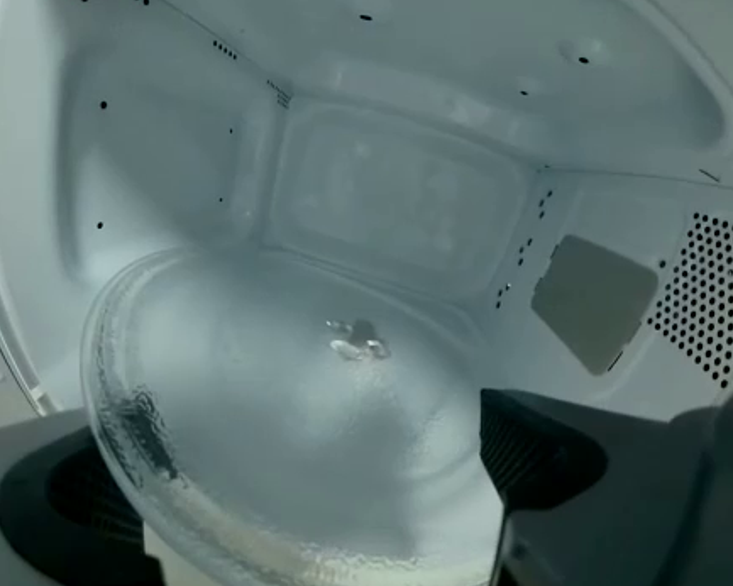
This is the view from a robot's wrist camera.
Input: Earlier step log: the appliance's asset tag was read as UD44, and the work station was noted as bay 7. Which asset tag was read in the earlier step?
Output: Asset tag UD44
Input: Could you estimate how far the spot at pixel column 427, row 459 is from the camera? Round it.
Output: 5 in
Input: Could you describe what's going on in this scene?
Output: The camera looks into the pale interior of a microwave, where a round clear glass plate sits. Dark-tipped gripper fingers reach in from the lower left and lower right. The walls have clusters of small dark holes, and no food is visible.
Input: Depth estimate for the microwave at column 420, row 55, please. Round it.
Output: 5 in
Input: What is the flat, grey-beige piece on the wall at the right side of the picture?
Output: It is a flat grey-beige panel with rounded corners, set into the wall next to a patch of small holes.
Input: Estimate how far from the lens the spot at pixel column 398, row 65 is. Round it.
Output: 6 in
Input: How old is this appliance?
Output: The photo can't tell me its age.
